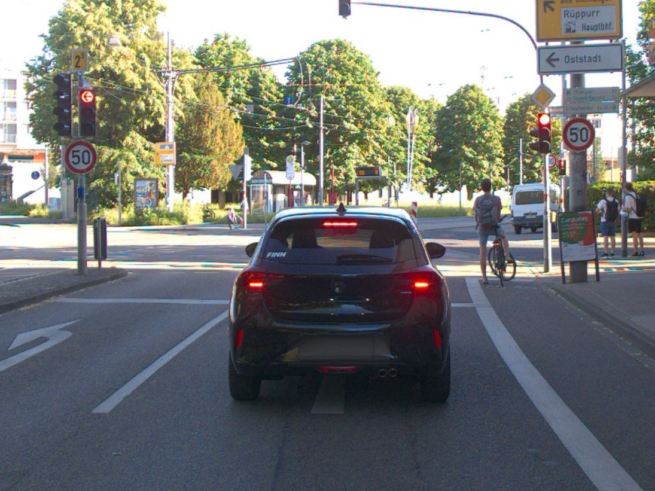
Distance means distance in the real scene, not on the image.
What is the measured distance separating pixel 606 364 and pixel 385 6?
43.1 ft

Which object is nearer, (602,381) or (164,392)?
(164,392)

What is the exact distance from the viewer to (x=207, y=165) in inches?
2497

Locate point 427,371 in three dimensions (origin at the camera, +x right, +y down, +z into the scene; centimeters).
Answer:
(73, 86, 698)

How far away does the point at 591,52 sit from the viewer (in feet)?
56.1

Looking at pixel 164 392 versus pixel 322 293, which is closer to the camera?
pixel 322 293

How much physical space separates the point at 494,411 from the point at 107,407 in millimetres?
2831

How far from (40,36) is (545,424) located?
55303 mm

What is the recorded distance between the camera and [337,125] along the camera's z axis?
2956 inches

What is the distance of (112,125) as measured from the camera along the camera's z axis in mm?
59134

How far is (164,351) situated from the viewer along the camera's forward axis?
9.73 m

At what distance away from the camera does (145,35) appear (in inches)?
2330

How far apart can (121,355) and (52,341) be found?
1215mm

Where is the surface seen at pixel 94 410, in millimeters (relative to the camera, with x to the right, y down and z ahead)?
(-1670, 1129, 7095)

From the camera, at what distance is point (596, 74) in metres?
19.3

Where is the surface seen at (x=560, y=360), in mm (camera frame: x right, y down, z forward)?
(2220, 1050, 9174)

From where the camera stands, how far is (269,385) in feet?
25.8

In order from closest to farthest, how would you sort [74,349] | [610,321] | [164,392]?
1. [164,392]
2. [74,349]
3. [610,321]

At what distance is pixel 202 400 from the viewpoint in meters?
7.36

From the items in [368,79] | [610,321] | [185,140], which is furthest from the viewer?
[368,79]

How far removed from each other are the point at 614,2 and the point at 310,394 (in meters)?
12.0

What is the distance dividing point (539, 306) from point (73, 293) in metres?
7.19
